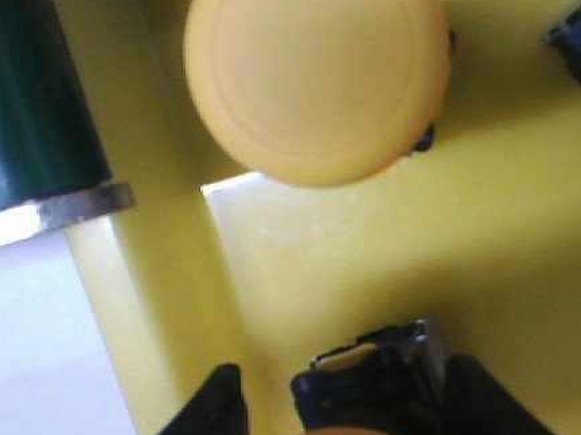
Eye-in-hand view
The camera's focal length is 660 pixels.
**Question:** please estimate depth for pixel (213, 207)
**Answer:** 18.1 centimetres

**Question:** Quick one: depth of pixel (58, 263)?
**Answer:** 19.3 centimetres

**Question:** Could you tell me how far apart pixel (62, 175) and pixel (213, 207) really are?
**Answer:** 6.7 centimetres

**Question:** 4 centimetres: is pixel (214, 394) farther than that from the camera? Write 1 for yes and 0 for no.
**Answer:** 1

